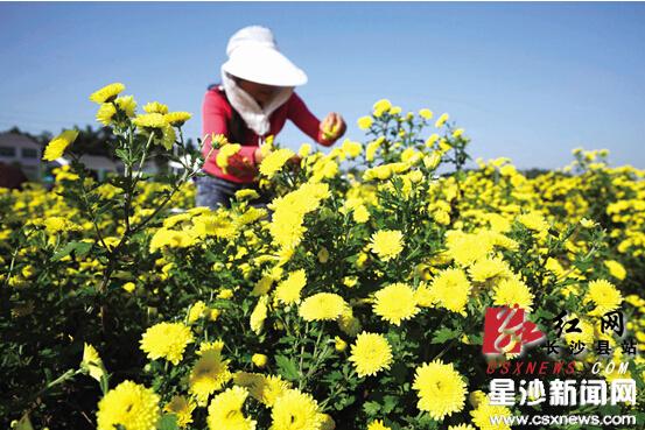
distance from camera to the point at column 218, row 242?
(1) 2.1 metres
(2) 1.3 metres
(2)
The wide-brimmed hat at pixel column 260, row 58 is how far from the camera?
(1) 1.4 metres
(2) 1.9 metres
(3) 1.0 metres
(2)
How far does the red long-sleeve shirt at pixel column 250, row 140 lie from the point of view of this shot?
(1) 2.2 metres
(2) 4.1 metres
(1)
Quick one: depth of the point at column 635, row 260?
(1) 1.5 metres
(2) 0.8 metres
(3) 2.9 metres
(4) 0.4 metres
(3)
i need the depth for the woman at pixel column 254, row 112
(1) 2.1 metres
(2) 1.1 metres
(1)
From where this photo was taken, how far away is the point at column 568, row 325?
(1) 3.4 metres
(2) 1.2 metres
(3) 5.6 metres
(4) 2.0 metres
(2)
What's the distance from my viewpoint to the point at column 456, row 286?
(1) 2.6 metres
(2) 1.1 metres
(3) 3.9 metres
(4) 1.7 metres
(2)
